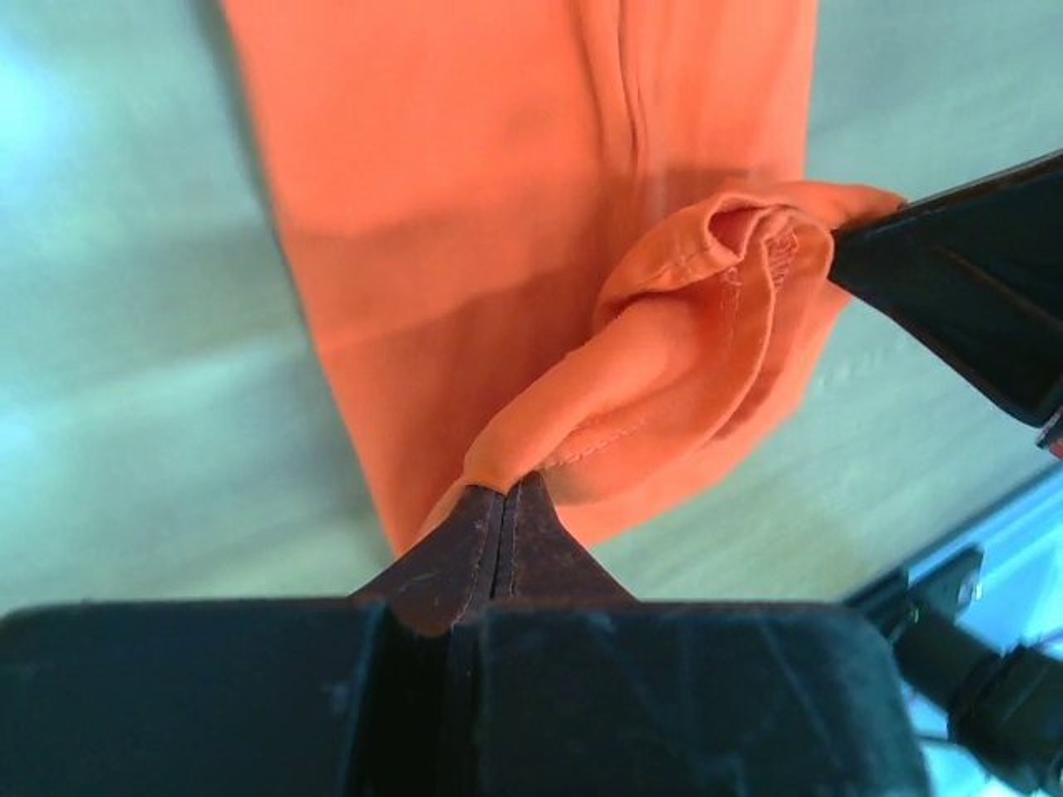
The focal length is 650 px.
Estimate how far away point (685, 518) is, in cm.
32.4
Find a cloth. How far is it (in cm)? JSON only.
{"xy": [555, 241], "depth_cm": 22.4}
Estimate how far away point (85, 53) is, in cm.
14.6
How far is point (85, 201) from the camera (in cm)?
15.7
